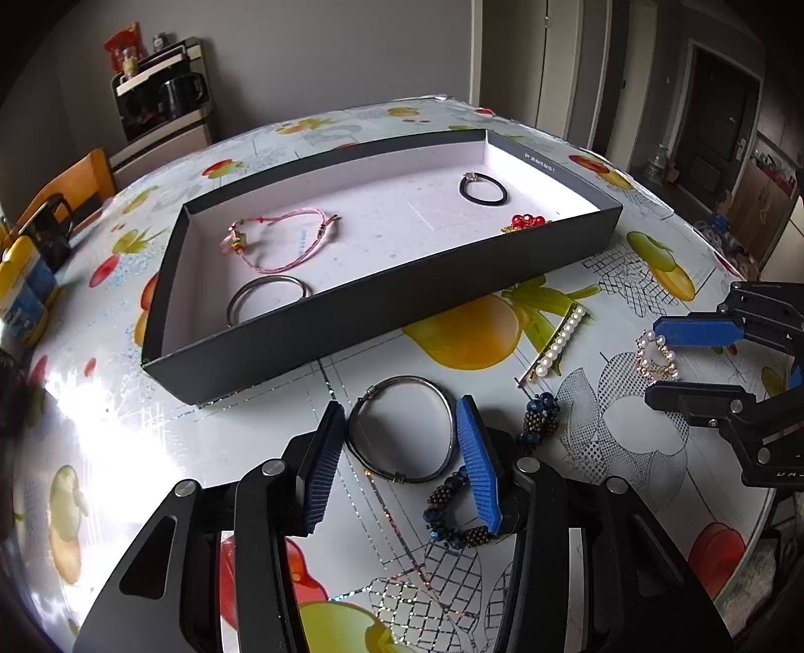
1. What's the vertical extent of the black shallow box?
4.1 cm
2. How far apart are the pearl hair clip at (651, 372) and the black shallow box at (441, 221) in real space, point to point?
17.1 cm
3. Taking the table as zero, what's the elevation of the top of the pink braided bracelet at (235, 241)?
2.1 cm
